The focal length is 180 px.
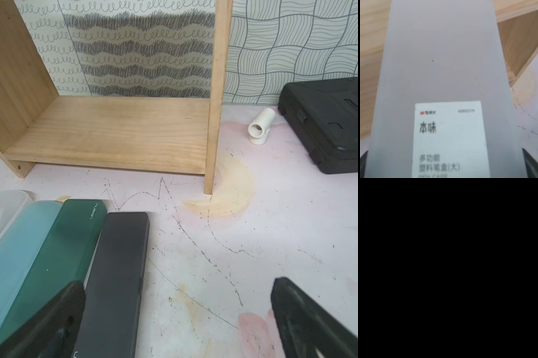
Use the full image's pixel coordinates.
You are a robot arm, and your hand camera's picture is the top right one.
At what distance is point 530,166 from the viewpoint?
85mm

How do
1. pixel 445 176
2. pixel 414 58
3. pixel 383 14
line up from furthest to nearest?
pixel 383 14 > pixel 414 58 > pixel 445 176

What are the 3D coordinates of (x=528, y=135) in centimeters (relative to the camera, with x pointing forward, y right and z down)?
(42.1, 17.2, 9.1)

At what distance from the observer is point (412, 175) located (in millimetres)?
78

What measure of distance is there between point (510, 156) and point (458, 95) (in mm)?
33

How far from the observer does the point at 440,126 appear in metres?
0.085

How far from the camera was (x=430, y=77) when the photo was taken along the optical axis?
0.096 metres

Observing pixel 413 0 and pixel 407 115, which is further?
pixel 413 0

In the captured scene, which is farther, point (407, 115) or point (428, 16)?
point (428, 16)

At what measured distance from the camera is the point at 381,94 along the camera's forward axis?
3.63 inches

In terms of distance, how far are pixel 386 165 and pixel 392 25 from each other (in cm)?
7.4

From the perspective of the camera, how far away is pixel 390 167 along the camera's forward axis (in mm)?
80

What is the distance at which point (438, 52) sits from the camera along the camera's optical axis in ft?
0.340

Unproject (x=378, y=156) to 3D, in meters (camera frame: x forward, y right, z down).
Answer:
(0.081, -0.030, 0.026)

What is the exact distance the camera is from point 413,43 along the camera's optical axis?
106mm

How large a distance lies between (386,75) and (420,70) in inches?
0.72

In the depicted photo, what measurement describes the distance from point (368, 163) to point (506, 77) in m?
0.073

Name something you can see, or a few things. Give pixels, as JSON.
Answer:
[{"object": "frosted clear case", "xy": [441, 39]}]
